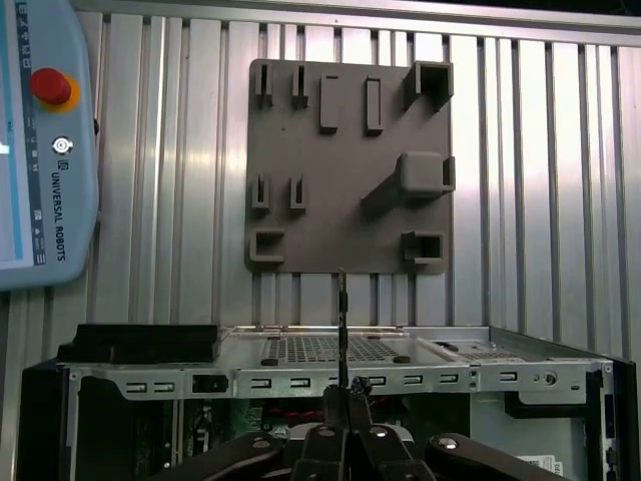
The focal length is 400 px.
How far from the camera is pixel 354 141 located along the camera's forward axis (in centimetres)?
40.3

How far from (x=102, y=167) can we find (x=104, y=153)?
0.046ft

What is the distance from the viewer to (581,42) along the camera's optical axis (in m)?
0.441

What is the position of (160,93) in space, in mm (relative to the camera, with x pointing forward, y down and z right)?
(395, -152, -161)

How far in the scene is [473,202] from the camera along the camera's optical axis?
0.417 metres

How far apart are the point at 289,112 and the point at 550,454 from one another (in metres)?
0.354

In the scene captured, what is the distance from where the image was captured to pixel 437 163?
0.877ft

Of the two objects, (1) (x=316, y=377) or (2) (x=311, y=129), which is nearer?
(1) (x=316, y=377)

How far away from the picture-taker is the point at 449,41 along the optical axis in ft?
1.406

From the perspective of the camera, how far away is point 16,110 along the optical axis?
35.2 cm

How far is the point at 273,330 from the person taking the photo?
367 millimetres

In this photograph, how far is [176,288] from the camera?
385mm

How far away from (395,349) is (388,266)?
13.1 centimetres

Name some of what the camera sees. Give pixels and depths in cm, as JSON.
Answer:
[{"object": "teach pendant", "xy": [40, 140], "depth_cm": 35.1}, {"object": "tray", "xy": [346, 170], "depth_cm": 40.1}]

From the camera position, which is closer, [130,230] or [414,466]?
[414,466]

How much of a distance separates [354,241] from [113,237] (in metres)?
0.235

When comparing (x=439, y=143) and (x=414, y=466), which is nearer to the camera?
(x=414, y=466)

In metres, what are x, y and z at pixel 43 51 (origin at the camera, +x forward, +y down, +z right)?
(0.356, -0.175, -0.251)
